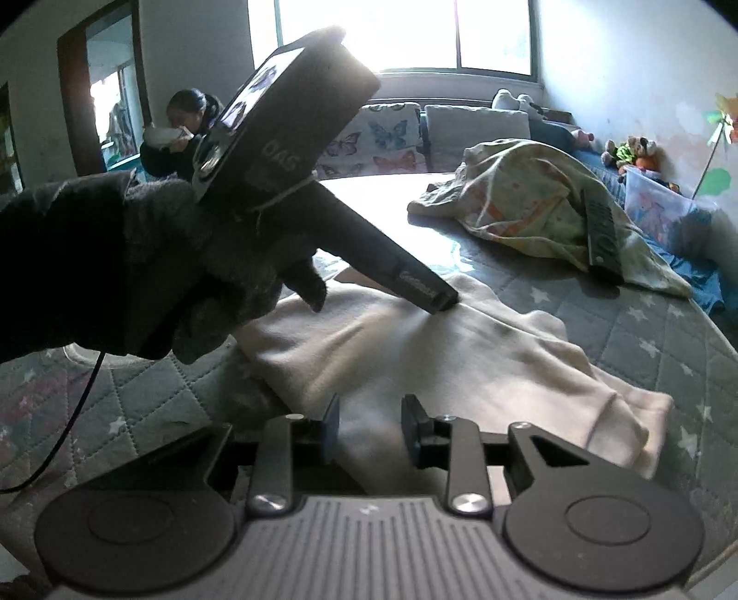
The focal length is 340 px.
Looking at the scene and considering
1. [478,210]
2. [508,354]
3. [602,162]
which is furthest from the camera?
[602,162]

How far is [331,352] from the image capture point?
20.3 cm

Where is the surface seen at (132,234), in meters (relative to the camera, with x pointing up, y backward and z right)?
(0.038, -0.122, -0.105)

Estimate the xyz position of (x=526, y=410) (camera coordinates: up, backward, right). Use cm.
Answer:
(-4.8, -16.5, 8.4)

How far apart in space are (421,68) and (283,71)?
2.79m

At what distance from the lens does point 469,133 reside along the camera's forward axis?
1.61 metres

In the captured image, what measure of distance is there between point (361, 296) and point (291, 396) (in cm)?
9.5

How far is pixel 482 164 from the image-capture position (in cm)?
39.3

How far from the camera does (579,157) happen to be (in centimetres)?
159.3

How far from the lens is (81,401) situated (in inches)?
7.89

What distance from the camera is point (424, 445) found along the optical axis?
3.62 inches

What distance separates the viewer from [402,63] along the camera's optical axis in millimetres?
2119

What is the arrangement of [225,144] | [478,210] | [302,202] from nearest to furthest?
1. [225,144]
2. [302,202]
3. [478,210]

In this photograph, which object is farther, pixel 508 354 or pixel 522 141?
pixel 522 141

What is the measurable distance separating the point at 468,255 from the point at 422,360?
0.612 feet

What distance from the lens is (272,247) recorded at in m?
0.15

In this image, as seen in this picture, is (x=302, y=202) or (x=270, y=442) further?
(x=302, y=202)

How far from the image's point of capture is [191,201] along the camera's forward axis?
0.417 feet

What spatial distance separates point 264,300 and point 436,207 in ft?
1.06

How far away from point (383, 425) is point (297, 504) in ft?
0.37

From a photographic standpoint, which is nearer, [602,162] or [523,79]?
[602,162]

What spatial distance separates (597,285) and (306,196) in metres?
0.30

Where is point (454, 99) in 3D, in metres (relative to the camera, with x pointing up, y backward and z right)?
(1.630, -2.095, 0.633)
